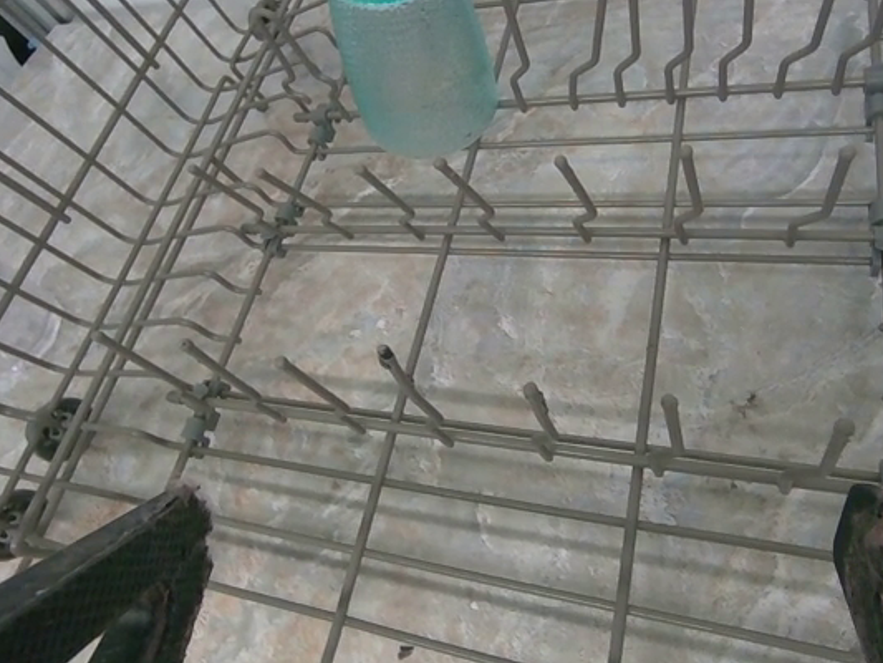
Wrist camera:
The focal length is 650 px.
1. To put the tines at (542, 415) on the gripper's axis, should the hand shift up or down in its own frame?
Down.
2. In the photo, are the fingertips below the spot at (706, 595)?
No.
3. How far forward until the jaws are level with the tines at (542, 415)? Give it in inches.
6.4 inches.
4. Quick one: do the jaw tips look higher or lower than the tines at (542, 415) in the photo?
Lower.
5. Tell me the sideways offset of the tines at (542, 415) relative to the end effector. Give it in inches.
0.5 inches to the right.
